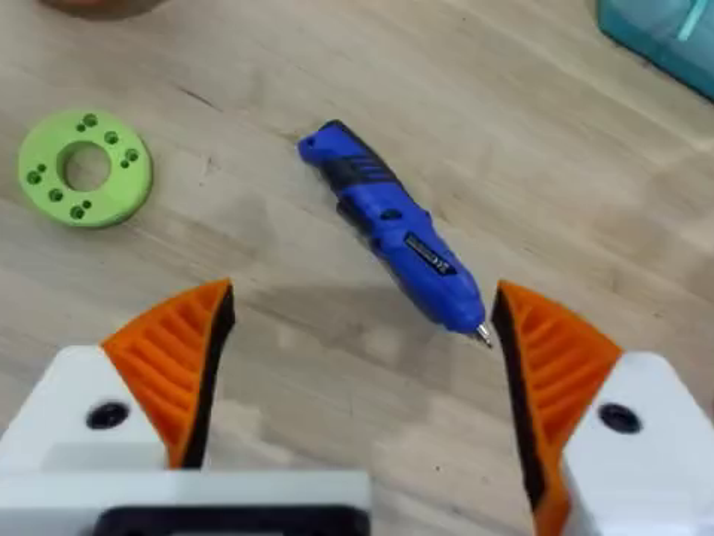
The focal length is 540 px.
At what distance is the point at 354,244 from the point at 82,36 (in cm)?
26.9

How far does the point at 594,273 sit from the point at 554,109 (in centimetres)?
15.6

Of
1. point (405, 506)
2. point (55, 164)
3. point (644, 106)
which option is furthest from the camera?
point (644, 106)

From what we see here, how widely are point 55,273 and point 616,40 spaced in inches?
21.18

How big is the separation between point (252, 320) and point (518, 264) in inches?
9.38

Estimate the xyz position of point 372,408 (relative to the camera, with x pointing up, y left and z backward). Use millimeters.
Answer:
(-116, -13, -451)

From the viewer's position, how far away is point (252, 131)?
1.451ft

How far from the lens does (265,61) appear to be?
44.8cm

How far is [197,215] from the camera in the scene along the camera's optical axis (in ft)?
1.407

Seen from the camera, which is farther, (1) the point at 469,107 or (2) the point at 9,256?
(1) the point at 469,107

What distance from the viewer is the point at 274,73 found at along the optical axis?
44.9 cm

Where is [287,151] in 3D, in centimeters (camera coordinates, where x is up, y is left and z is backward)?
(9.7, 5.7, -44.8)

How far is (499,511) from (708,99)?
1.466 ft

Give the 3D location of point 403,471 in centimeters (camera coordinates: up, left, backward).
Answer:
(-16.9, -3.9, -45.4)

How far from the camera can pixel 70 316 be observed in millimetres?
404

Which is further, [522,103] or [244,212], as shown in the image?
[522,103]

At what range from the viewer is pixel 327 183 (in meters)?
0.434

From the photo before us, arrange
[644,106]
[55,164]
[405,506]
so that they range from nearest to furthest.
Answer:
[55,164] < [405,506] < [644,106]

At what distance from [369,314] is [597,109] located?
29.4cm

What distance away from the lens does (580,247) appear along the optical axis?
503 mm

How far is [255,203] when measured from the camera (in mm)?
439

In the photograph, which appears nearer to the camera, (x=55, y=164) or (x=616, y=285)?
(x=55, y=164)

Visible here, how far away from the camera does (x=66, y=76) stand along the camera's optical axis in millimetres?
413
